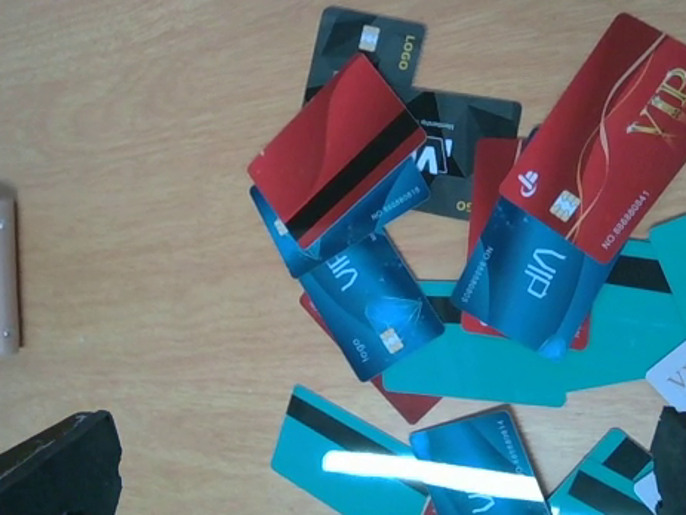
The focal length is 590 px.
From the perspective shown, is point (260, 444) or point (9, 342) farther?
point (9, 342)

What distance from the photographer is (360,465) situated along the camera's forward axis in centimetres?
29.7

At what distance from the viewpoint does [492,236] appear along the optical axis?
0.248 metres

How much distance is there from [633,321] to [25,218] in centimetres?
37.5

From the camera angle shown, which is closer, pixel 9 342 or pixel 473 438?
pixel 473 438

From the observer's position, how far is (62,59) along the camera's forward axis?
366 mm

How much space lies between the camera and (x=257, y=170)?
0.988 ft

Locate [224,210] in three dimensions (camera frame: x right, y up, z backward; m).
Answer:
(-0.064, 0.025, -0.319)

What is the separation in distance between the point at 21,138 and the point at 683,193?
391 mm

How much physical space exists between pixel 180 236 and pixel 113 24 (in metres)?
0.131

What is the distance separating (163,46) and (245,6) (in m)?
0.059

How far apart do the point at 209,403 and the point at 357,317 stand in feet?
0.373

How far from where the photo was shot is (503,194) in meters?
0.243

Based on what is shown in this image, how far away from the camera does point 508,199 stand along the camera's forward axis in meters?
0.242

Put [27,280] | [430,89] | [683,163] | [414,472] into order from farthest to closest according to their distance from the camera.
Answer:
1. [27,280]
2. [414,472]
3. [430,89]
4. [683,163]

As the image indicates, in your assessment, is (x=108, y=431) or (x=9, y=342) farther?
(x=9, y=342)

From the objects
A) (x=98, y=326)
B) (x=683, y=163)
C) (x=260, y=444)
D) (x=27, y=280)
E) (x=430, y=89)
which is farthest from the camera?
(x=27, y=280)

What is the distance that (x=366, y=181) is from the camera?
0.272 m

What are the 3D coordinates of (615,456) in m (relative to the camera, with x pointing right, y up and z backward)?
(0.112, -0.082, -0.235)

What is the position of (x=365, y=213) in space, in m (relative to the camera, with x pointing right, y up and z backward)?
(0.011, 0.021, -0.275)

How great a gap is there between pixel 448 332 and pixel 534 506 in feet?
0.276

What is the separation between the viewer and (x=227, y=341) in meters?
0.329

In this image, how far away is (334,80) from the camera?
275mm
